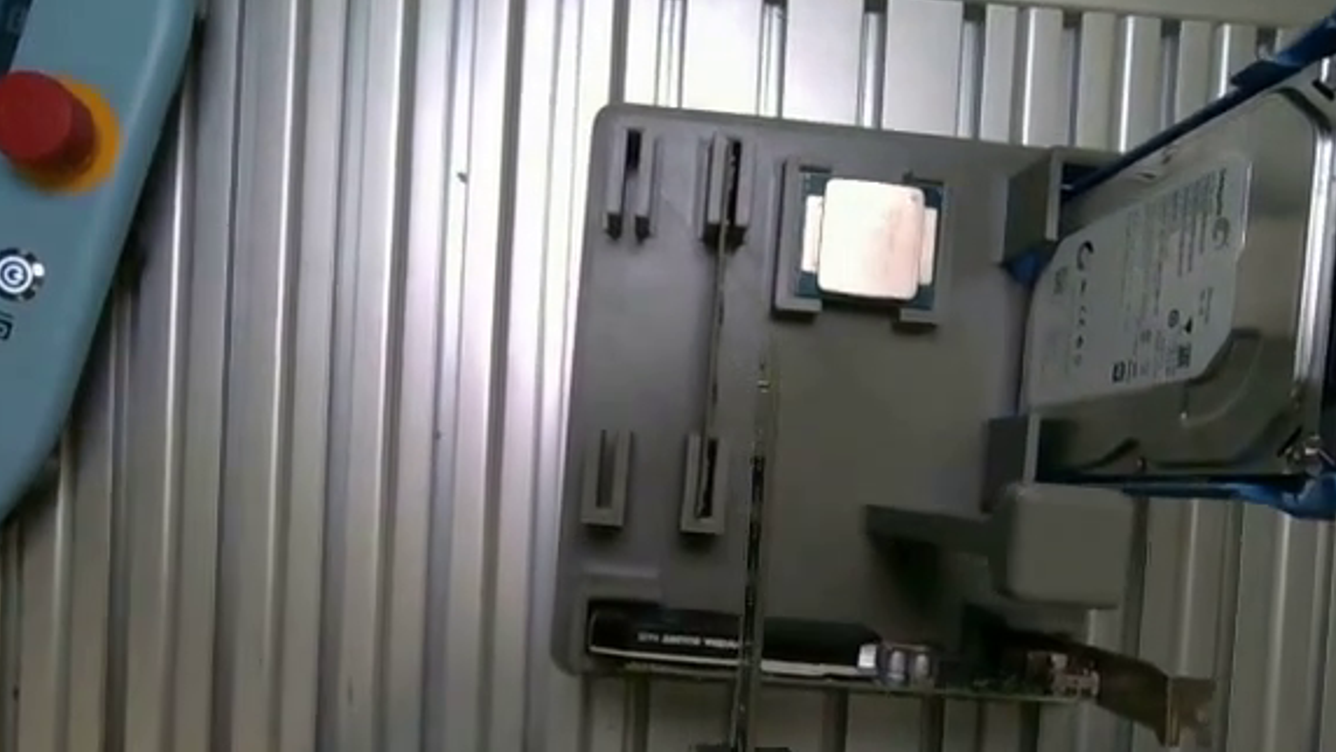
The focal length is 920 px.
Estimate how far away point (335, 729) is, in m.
0.355
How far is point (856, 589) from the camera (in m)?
0.355
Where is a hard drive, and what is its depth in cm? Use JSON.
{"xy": [1208, 295], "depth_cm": 24.6}
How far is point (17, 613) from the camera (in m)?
0.347
